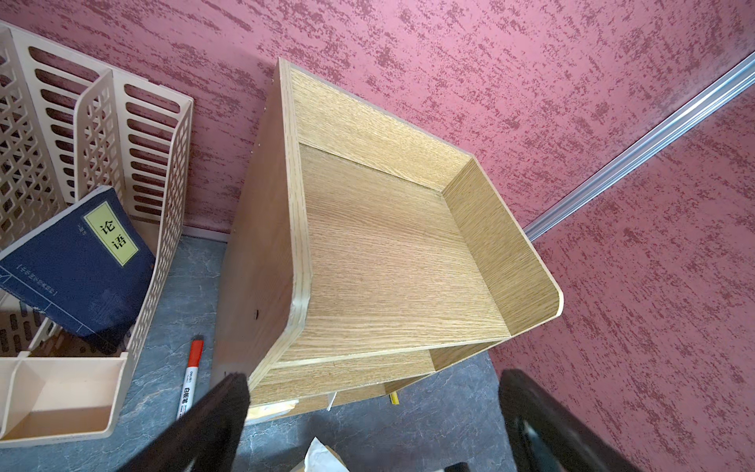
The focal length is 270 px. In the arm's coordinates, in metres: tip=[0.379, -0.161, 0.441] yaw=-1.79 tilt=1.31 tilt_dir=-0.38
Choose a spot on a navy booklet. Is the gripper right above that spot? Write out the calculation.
Navy booklet: pixel (77, 269)
Spot straight below the gripper: (281, 440)
Offset right in the picture ≈ -0.231 m
Offset up in the picture ≈ 0.166 m
Picture right, in the arm's axes = (cos(yaw), sin(yaw)) = (cos(-1.79), sin(-1.79)) = (-0.217, -0.976)
Picture up, in the arm's axes = (-sin(yaw), cos(yaw)) = (0.976, -0.217)
Move = offset right × picture right + offset up × picture up = -0.231 × (-0.217, -0.976) + 0.166 × (0.976, -0.217) = (0.212, 0.189) m
Goal = tip + move = (0.379, -0.161) + (0.212, 0.189) = (0.591, 0.028) m
Distance to move = √(0.212² + 0.189²) = 0.284 m
Lined up (within 0.02 m)? 0.284 ≥ 0.02, so no
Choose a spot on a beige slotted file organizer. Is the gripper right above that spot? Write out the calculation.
Beige slotted file organizer: pixel (92, 126)
Spot straight below the gripper: (281, 440)
Offset right in the picture ≈ -0.264 m
Offset up in the picture ≈ 0.266 m
Picture right, in the arm's axes = (cos(yaw), sin(yaw)) = (cos(-1.79), sin(-1.79)) = (-0.217, -0.976)
Picture up, in the arm's axes = (-sin(yaw), cos(yaw)) = (0.976, -0.217)
Move = offset right × picture right + offset up × picture up = -0.264 × (-0.217, -0.976) + 0.266 × (0.976, -0.217) = (0.317, 0.200) m
Goal = tip + move = (0.379, -0.161) + (0.317, 0.200) = (0.696, 0.039) m
Distance to move = √(0.317² + 0.200²) = 0.375 m
Lined up (within 0.02 m)? 0.375 ≥ 0.02, so no
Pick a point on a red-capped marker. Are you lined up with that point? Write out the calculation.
Red-capped marker: pixel (197, 345)
Spot straight below the gripper: (281, 440)
Offset right in the picture ≈ -0.081 m
Offset up in the picture ≈ 0.152 m
Picture right, in the arm's axes = (cos(yaw), sin(yaw)) = (cos(-1.79), sin(-1.79)) = (-0.217, -0.976)
Picture up, in the arm's axes = (-sin(yaw), cos(yaw)) = (0.976, -0.217)
Move = offset right × picture right + offset up × picture up = -0.081 × (-0.217, -0.976) + 0.152 × (0.976, -0.217) = (0.166, 0.046) m
Goal = tip + move = (0.379, -0.161) + (0.166, 0.046) = (0.545, -0.115) m
Distance to move = √(0.166² + 0.046²) = 0.172 m
Lined up (within 0.02 m)? 0.172 ≥ 0.02, so no
